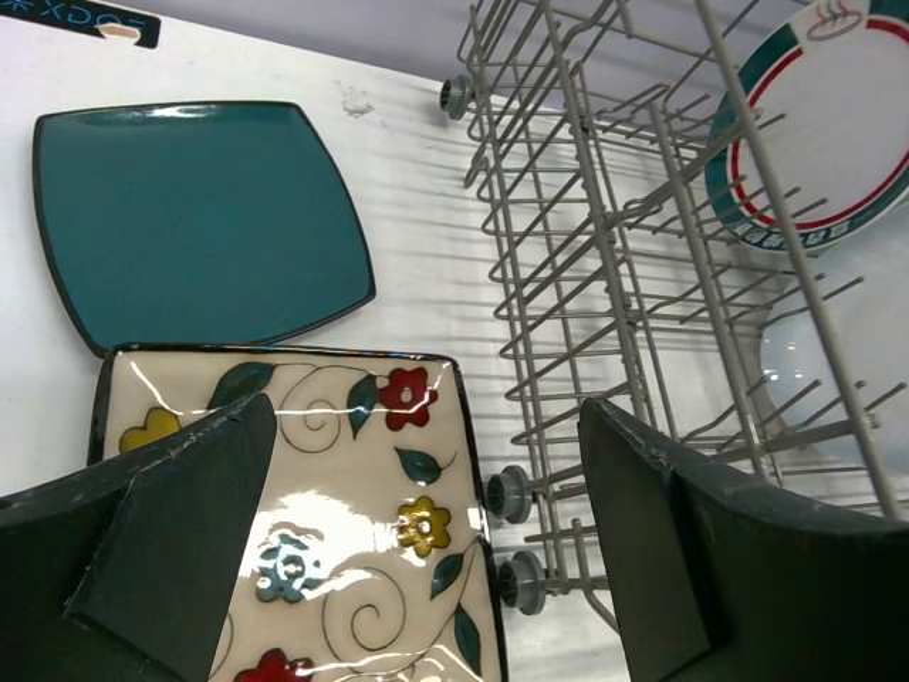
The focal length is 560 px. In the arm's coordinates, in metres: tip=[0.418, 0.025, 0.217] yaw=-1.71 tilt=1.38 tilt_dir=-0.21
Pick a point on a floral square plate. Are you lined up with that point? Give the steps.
Floral square plate: at (364, 581)
Going straight down, the gripper lands at: (313, 525)
Error right in the image ≈ 0.031 m
Error up in the image ≈ -0.028 m
Image right, in the arm's axes = (cos(yaw), sin(yaw)) = (cos(-1.71), sin(-1.71)) = (-0.139, -0.990)
Image up, in the arm's axes = (-sin(yaw), cos(yaw)) = (0.990, -0.139)
Move = error right × image right + error up × image up = 0.031 × (-0.139, -0.990) + (-0.028) × (0.990, -0.139) = (-0.032, -0.027) m
Goal = tip + move = (0.418, 0.025) + (-0.032, -0.027) = (0.386, -0.002) m
Distance to move = √((-0.032)² + (-0.027)²) = 0.042 m
Lined up (within 0.02 m)? 0.042 ≥ 0.02, so no
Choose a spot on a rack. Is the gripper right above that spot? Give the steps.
Rack: at (617, 216)
Going straight down, the gripper lands at: (313, 525)
Error right in the image ≈ 0.103 m
Error up in the image ≈ 0.122 m
Image right, in the arm's axes = (cos(yaw), sin(yaw)) = (cos(-1.71), sin(-1.71)) = (-0.139, -0.990)
Image up, in the arm's axes = (-sin(yaw), cos(yaw)) = (0.990, -0.139)
Move = error right × image right + error up × image up = 0.103 × (-0.139, -0.990) + 0.122 × (0.990, -0.139) = (0.106, -0.119) m
Goal = tip + move = (0.418, 0.025) + (0.106, -0.119) = (0.524, -0.094) m
Distance to move = √(0.106² + (-0.119)²) = 0.159 m
Lined up (within 0.02 m)? 0.159 ≥ 0.02, so no
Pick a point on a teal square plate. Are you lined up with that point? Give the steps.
Teal square plate: at (200, 223)
Going straight down, the gripper lands at: (313, 525)
Error right in the image ≈ -0.094 m
Error up in the image ≈ 0.179 m
Image right, in the arm's axes = (cos(yaw), sin(yaw)) = (cos(-1.71), sin(-1.71)) = (-0.139, -0.990)
Image up, in the arm's axes = (-sin(yaw), cos(yaw)) = (0.990, -0.139)
Move = error right × image right + error up × image up = -0.094 × (-0.139, -0.990) + 0.179 × (0.990, -0.139) = (0.190, 0.068) m
Goal = tip + move = (0.418, 0.025) + (0.190, 0.068) = (0.608, 0.093) m
Distance to move = √(0.190² + 0.068²) = 0.202 m
Lined up (within 0.02 m)? 0.202 ≥ 0.02, so no
